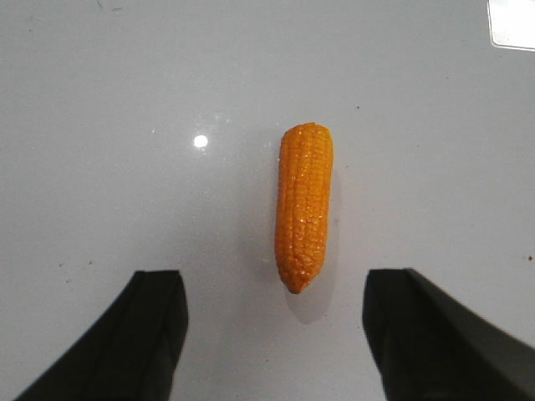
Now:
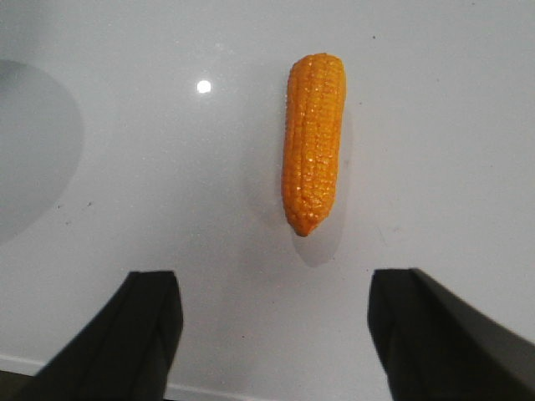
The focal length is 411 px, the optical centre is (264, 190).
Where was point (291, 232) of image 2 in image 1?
[284, 289]
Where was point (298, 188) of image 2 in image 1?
[290, 247]
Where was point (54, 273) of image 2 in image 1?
[51, 331]
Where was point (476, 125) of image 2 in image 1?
[454, 187]
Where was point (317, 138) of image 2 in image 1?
[307, 200]
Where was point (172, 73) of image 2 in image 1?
[173, 138]
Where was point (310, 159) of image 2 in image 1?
[301, 220]
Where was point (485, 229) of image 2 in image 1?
[468, 286]
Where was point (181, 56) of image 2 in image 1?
[181, 122]
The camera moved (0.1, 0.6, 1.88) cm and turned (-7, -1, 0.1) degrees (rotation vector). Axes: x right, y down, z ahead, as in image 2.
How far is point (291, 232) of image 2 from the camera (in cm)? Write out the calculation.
In image 1: (284, 289)
Lens distortion: small
With the camera's turn undone = (284, 289) rotated by (7, 1, -0.1) degrees = (291, 237)
Parallax in y = 237 - 232 = 5 px, too small to triangulate
Estimated depth ≈ 30.8 cm
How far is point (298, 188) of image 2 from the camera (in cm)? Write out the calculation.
In image 1: (290, 247)
Lens distortion: small
With the camera's turn undone = (290, 247) rotated by (7, 1, -0.1) degrees = (297, 196)
Parallax in y = 196 - 188 = 8 px, too small to triangulate
Estimated depth ≈ 27.7 cm
